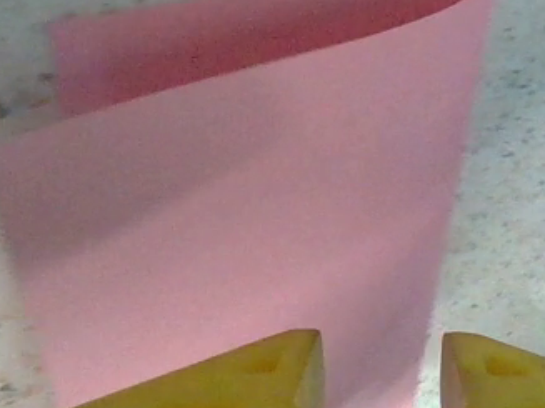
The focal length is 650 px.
How much further along its pointing direction must the tool tip go to reach the level of the sheet at (255,164) in centimetres? 5.0 centimetres.
Hey, is the hand aimed at the sheet at (255,164) to within about 4.7 centimetres? Yes.
